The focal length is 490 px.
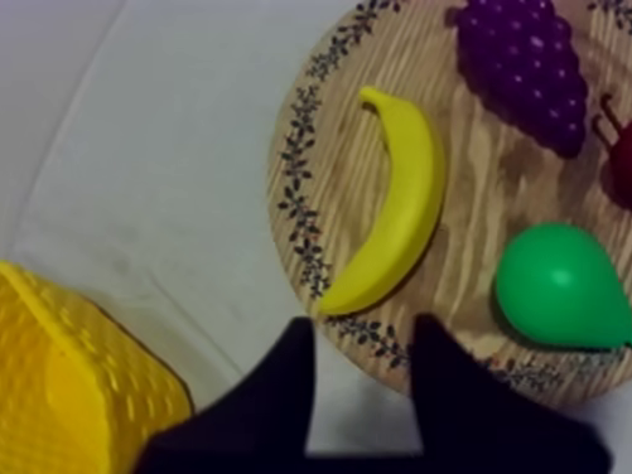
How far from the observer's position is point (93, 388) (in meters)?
0.27

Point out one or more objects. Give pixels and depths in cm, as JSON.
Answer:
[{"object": "banana", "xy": [396, 202], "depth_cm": 29.3}]

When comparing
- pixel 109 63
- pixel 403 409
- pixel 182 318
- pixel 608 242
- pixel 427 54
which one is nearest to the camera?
pixel 608 242

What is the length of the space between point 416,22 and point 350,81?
72 mm

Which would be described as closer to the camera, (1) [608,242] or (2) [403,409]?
(1) [608,242]

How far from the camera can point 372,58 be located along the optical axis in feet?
1.16

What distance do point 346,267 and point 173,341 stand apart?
17.7 centimetres

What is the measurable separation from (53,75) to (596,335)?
57.3cm

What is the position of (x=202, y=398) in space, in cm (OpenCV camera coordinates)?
(-9.2, 12.8, 36.7)

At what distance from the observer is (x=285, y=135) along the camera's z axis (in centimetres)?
36.2

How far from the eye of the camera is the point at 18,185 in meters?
0.50

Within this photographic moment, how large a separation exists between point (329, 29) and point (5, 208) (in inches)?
16.83

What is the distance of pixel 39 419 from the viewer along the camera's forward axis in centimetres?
40.9

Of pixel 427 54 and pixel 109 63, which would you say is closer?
pixel 427 54

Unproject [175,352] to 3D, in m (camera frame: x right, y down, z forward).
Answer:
(-0.118, 0.095, 0.388)

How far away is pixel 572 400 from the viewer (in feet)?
0.83

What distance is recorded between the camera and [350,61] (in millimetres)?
358

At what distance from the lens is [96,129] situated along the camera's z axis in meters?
0.48
